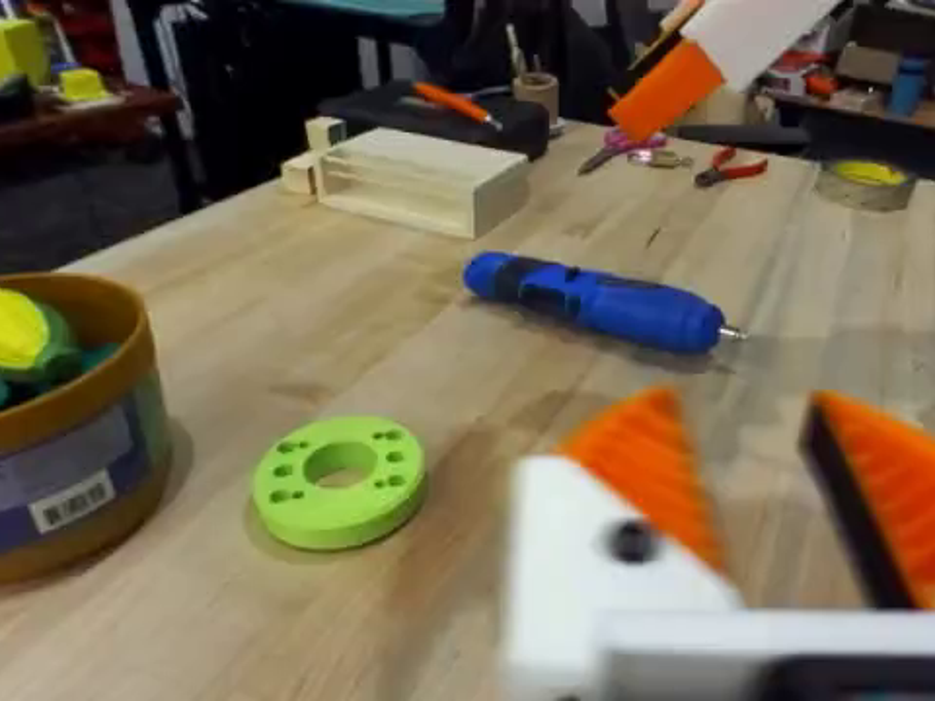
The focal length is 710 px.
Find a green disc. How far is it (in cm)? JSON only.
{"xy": [339, 474], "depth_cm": 39.4}
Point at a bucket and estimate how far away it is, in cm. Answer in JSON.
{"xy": [63, 458], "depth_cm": 30.3}
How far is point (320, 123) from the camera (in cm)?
76.1
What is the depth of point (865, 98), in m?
2.248
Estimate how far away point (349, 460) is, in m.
0.396
